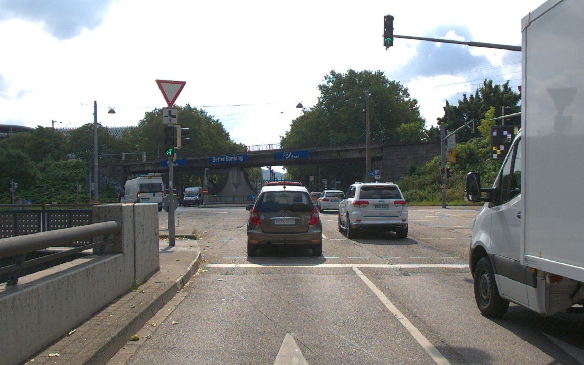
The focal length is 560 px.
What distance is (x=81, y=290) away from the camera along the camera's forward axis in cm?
558

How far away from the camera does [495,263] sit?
6.57 meters

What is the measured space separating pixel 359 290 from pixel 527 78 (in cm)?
382

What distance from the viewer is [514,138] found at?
570 centimetres

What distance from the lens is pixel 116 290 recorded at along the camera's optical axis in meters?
6.66

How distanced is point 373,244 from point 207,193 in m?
60.5

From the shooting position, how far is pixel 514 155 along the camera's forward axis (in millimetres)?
5724

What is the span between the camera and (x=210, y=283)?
8.52 m

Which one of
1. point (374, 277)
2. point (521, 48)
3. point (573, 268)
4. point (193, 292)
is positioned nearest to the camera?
point (573, 268)

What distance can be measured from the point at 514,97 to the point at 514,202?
102 cm

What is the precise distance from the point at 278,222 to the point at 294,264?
233cm

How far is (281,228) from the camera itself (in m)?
13.0

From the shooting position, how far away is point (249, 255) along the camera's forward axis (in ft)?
40.2

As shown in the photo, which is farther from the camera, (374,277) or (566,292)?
(374,277)

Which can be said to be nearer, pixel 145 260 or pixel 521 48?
pixel 521 48

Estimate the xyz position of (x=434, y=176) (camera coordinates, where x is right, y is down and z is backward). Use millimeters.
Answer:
(13700, -573, -53633)

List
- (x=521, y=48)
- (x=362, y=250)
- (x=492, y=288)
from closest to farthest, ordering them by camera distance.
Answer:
(x=521, y=48) → (x=492, y=288) → (x=362, y=250)

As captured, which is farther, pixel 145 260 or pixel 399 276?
pixel 399 276

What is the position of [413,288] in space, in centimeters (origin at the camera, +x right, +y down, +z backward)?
(183, 151, -840)

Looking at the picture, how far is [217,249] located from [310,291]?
19.4 feet

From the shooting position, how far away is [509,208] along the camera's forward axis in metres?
5.78

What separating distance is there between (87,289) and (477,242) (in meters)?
4.69

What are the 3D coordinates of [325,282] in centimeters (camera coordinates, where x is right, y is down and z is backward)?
(52, 150, -881)
